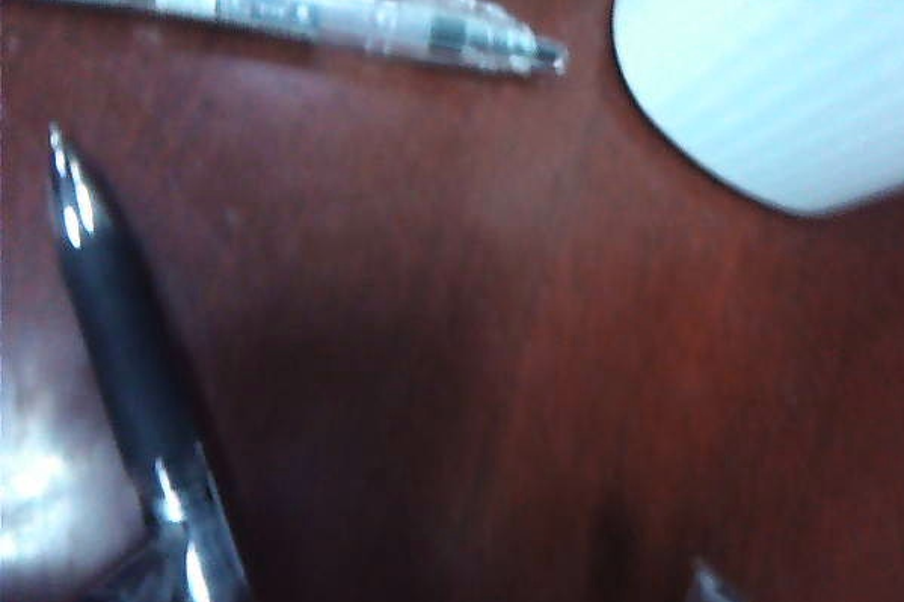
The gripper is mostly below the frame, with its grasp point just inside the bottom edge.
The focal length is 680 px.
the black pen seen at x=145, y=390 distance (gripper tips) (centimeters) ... 5.7
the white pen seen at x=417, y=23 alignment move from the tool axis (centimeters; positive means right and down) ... -0.8, -6.3
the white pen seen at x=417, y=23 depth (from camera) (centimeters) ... 14.1
